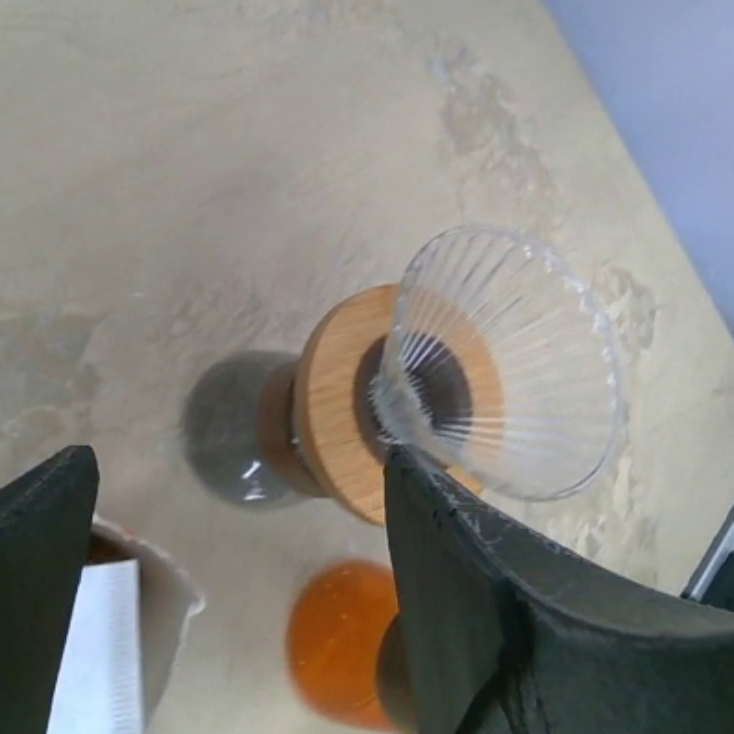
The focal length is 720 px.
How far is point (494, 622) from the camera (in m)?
0.078
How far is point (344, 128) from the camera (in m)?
0.484
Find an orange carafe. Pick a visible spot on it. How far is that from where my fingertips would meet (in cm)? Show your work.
Where the fingertips would meet: pixel (239, 460), depth ≈ 14.8 cm
Orange carafe: pixel (346, 609), depth ≈ 38.0 cm
Forward = object depth − fingertip depth = 38.0 − 14.8 = 23.2 cm
Right of the fingertips ≈ 4.4 cm
Down from the fingertips ≈ 11.8 cm
Distance = √(forward² + right² + down²) = √(23.2² + 4.4² + 11.8²) = 26.4 cm
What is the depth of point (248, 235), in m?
0.435
